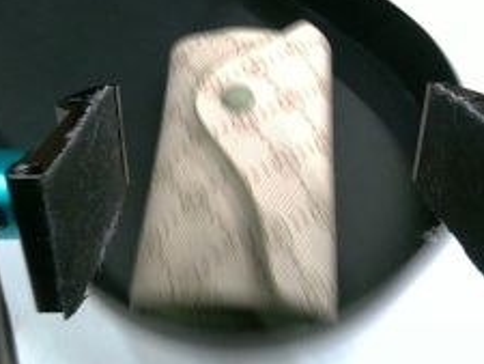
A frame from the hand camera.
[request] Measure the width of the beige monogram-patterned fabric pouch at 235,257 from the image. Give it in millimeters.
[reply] around 56 millimeters
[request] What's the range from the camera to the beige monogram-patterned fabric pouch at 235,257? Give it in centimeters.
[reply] around 12.7 centimeters
